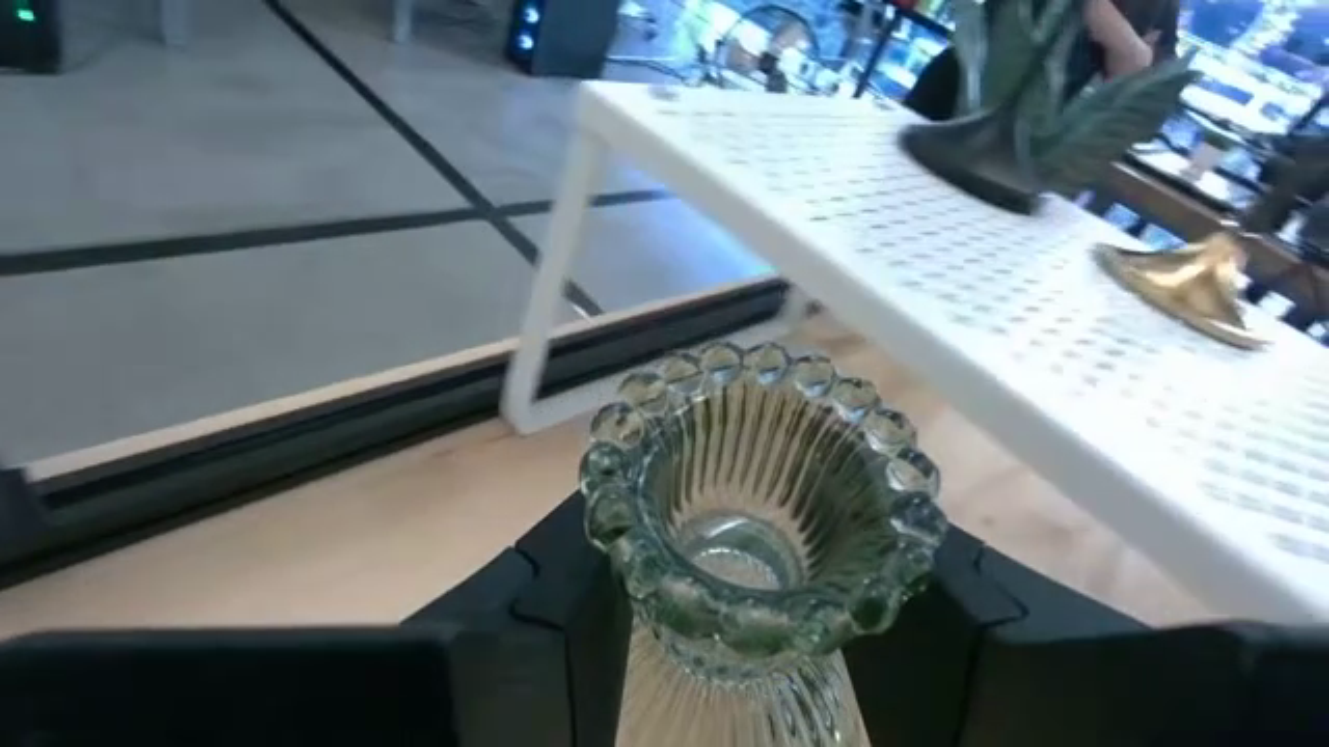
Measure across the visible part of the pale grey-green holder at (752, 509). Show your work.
True span ≈ 3.9 cm
Edges: (590, 543), (939, 543)
Apparent span = 939 - 590 = 349 px
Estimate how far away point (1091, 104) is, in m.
0.40
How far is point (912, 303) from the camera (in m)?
0.17
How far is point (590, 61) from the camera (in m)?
3.58
